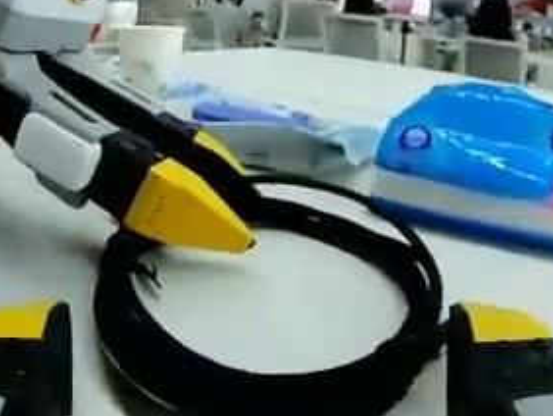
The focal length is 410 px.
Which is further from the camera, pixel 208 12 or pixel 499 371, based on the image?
pixel 208 12

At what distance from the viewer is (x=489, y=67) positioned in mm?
2280

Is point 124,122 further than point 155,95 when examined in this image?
No

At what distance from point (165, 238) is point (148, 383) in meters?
0.06

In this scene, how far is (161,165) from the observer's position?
13.9cm

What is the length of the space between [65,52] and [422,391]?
8.53 inches

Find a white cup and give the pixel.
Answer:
(151, 53)

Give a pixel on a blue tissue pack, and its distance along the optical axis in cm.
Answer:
[499, 161], 19.0 cm

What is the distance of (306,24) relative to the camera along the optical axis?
2821 millimetres

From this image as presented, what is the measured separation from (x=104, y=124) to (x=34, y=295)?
7.3 cm

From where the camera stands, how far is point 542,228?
0.596 ft

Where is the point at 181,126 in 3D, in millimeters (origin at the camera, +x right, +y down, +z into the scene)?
(-49, -41, 209)

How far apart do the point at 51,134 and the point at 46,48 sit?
6.5 centimetres

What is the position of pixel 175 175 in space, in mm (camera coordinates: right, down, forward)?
(-35, -11, 141)

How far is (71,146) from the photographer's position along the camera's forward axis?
0.414ft

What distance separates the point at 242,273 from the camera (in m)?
0.17

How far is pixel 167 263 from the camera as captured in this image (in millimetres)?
170

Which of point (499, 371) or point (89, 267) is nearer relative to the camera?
point (499, 371)

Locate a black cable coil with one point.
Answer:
[273,324]

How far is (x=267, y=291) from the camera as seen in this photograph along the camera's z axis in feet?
0.53
